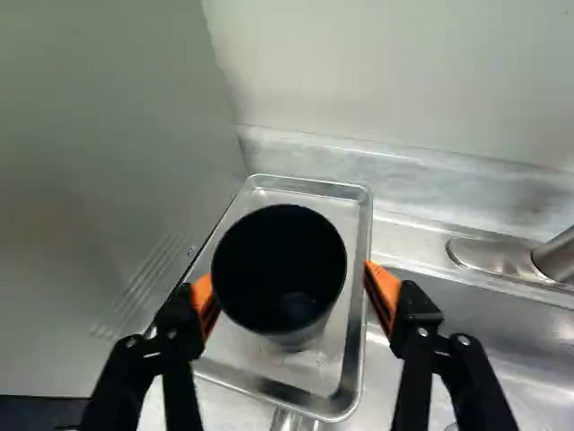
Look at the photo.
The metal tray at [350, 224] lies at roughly 358 mm from the camera.
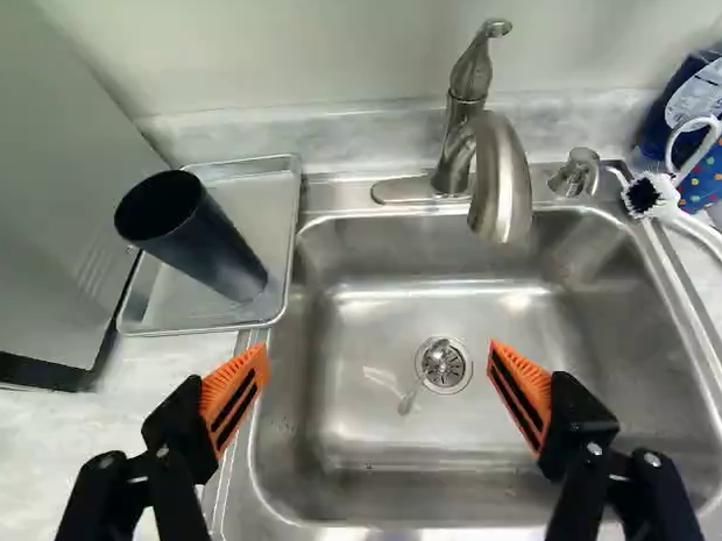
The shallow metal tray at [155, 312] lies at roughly 412 mm from the camera.
